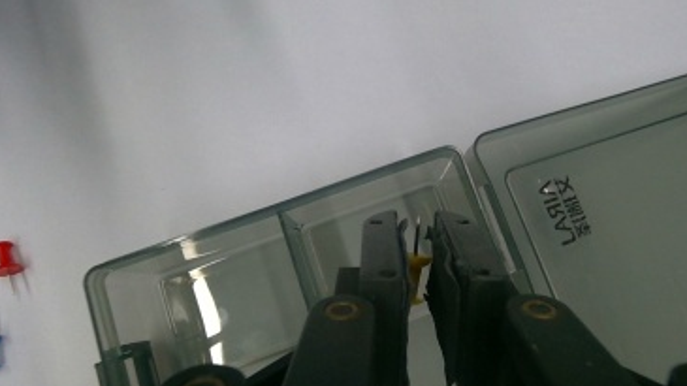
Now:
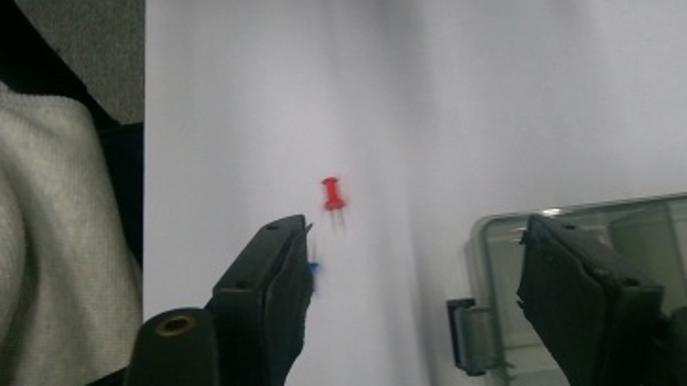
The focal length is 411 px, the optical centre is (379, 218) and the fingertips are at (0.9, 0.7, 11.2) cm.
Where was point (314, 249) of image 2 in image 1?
out of view
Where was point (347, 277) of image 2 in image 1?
[41, 342]
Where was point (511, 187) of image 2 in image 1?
[194, 213]
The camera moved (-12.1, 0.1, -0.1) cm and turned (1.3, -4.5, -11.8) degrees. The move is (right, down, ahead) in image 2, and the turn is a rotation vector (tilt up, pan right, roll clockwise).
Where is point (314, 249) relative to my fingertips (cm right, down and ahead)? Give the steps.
Match in image 1: out of view, so can't triangulate
Depth by eye ≈ 18.0 cm
Right of the camera = (x − centre x) × depth ÷ focal length = (314 − 379) × 18.0 ÷ 411 = -2.8 cm
Down from the camera = (y − centre y) × depth ÷ focal length = (249 − 218) × 18.0 ÷ 411 = 1.4 cm
From the fingertips = (right, down, depth) − fingertips = (-2.8, 1.4, 18.0) − (0.9, 0.7, 11.2) = (-3.7, 0.7, 6.8) cm
Between the fingers? no
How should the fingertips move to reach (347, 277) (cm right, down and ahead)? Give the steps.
Match in image 1: (41, 342)
Lens distortion: small
Corrected for the turn = (41, 342) rotated by (-1.3, 4.5, 11.8) degrees = (73, 280)
Parallax in x = 73 − 347 = -274 px
Pixels from centre = 73 − 379 = -306 px
Depth = (focal length × move right − pixels from centre × move ahead) ÷ parallax = (411 × (-12.1) − (-306) × (-0.1)) ÷ (-274) = (-4973.1 − 30.6) ÷ (-274) = -5003.7 ÷ (-274) = 18.3 cm
Right of the camera = (x − centre x) × depth ÷ focal length = (347 − 379) × 18.3 ÷ 411 = -1.4 cm
Down from the camera = (y − centre y) × depth ÷ focal length = (277 − 218) × 18.3 ÷ 411 = 2.6 cm
From the fingertips = (right, down, depth) − fingertips = (-1.4, 2.6, 18.3) − (0.9, 0.7, 11.2) = (-2.3, 1.9, 7.1) cm
Between the fingers? no
